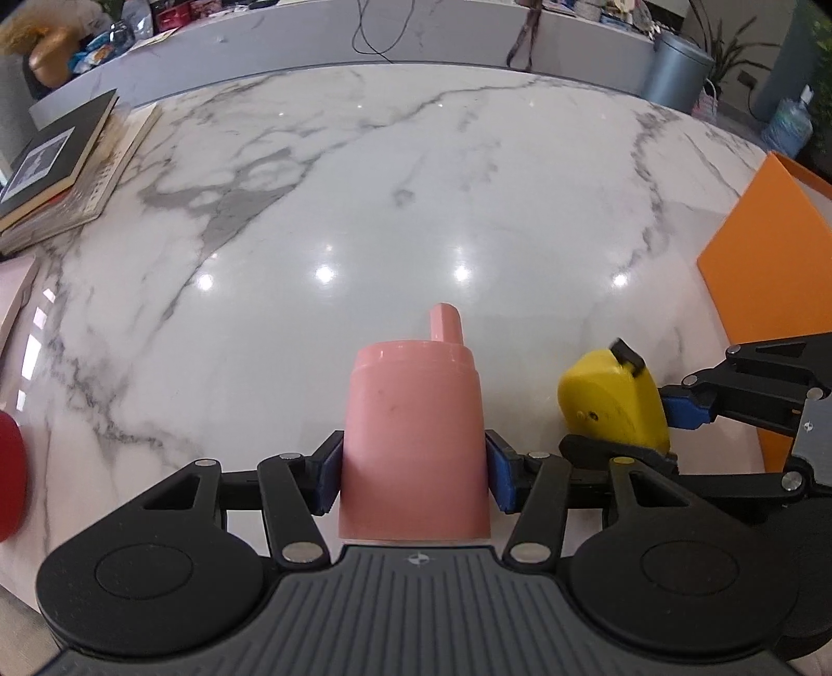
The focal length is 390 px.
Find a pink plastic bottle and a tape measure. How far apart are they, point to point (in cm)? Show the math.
Pink plastic bottle: at (416, 442), depth ≈ 11.7 cm
Tape measure: at (609, 406), depth ≈ 13.9 cm
Difference in the image plane ≈ 7.6 cm
Depth difference = 13.9 - 11.7 = 2.2 cm
Total distance = sqrt(difference in the image plane^2 + depth difference^2) = sqrt(7.6^2 + 2.2^2) = 7.9 cm
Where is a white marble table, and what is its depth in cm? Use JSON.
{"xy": [416, 208], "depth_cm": 24.5}
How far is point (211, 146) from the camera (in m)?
0.288
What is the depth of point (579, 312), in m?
0.211
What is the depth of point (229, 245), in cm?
22.8
